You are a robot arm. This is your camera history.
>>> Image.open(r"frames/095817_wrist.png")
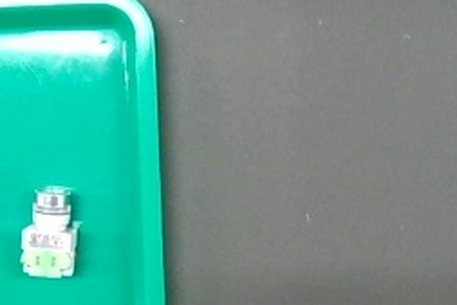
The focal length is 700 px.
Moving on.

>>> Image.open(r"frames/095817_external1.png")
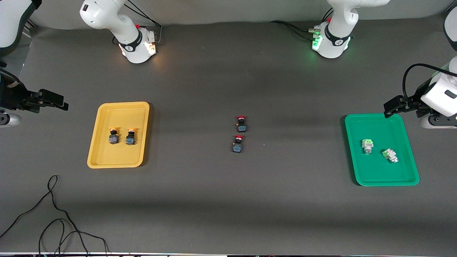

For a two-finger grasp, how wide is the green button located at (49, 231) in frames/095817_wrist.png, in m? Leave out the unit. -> 0.040
